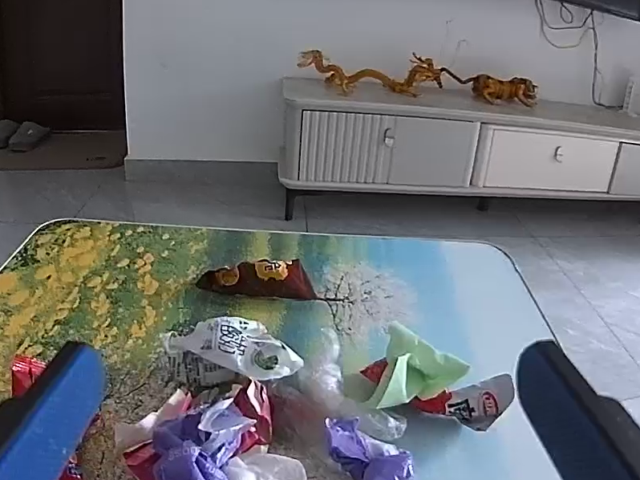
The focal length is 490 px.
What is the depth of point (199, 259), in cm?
52.9
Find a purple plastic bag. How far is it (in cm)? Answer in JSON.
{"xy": [382, 467], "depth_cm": 26.9}
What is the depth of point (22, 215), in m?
1.563
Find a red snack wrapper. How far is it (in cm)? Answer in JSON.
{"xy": [279, 279], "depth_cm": 45.8}
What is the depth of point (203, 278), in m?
0.472
